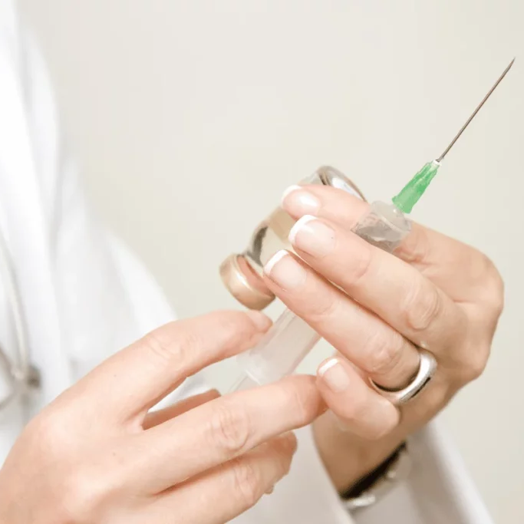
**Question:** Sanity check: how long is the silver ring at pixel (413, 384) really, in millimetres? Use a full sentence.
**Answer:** Measured end to end, the silver ring at pixel (413, 384) is approximately 20mm.

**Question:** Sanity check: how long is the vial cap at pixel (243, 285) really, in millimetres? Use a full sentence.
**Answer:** Measured end to end, the vial cap at pixel (243, 285) is approximately 19mm.

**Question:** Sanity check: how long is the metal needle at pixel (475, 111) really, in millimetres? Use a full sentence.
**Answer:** Measured end to end, the metal needle at pixel (475, 111) is approximately 38mm.

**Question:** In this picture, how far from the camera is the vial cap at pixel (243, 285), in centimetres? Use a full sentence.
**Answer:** The estimated depth of the vial cap at pixel (243, 285) from the camera is 24.3cm.

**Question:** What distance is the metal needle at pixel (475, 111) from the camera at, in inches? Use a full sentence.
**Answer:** From the viewpoint of this photo, the metal needle at pixel (475, 111) is 8.7in away.

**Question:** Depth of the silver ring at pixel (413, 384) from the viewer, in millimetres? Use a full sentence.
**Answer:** The estimated depth of the silver ring at pixel (413, 384) from the camera is 247mm.

